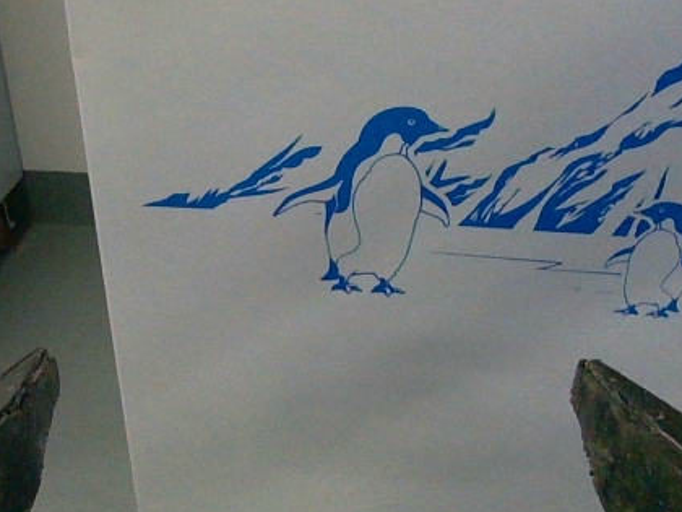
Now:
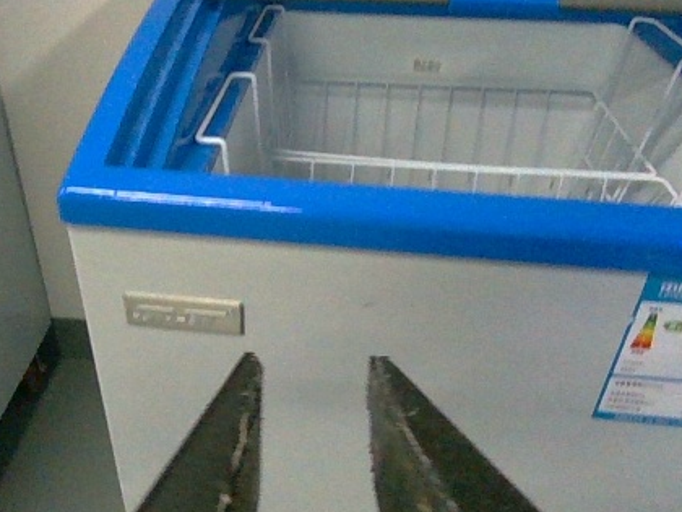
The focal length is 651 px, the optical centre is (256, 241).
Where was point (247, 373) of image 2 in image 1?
on the gripper
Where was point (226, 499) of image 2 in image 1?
on the gripper
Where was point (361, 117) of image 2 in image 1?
hidden
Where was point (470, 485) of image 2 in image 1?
on the gripper
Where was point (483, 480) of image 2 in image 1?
on the gripper
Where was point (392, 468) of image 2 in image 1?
on the gripper
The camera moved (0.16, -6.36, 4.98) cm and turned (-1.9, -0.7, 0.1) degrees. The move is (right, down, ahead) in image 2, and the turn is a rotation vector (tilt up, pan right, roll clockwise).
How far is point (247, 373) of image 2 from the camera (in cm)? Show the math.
In image 1: it moves with the camera, so can't triangulate
Depth ≈ 9.1 cm
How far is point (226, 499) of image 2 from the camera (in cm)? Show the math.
In image 1: it moves with the camera, so can't triangulate
Depth ≈ 6.8 cm
